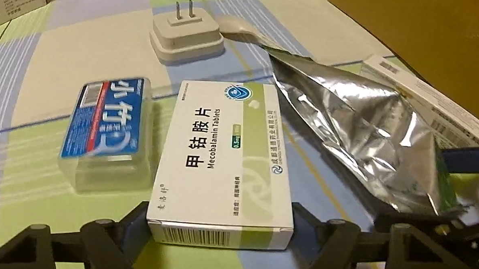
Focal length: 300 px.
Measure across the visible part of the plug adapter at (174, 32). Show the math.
Actual size ≈ 6.5 cm
Edge pixels: (150, 38), (218, 24)
Size in pixels = √((218 − 150)² + (38 − 24)²) = 69 px
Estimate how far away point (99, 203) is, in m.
0.17
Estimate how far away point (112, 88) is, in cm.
20.2
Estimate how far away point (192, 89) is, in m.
0.20
